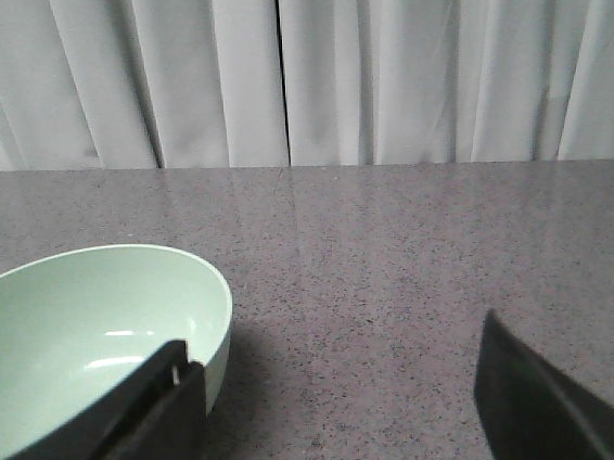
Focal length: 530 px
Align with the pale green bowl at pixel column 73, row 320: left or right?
Left, that's it.
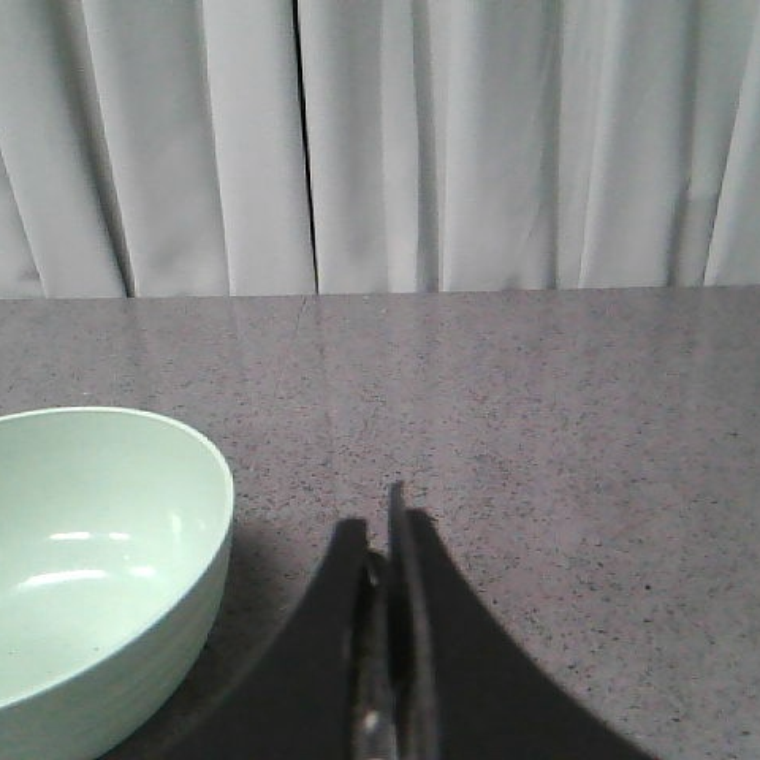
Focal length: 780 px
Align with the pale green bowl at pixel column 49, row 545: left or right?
Left, that's it.
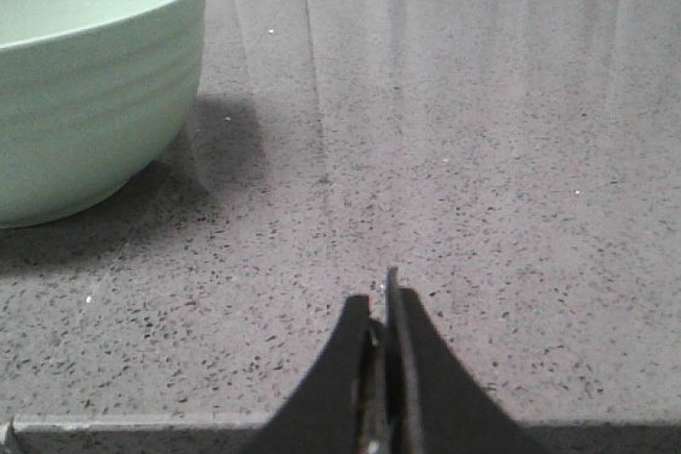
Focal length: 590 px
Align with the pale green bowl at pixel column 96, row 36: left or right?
Left, that's it.
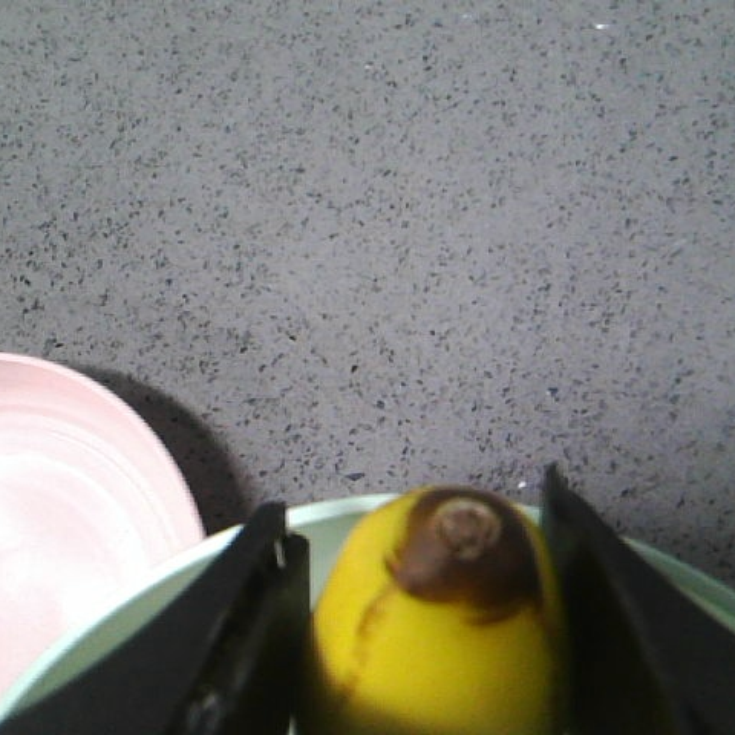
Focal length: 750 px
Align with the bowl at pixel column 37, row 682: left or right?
Left, that's it.
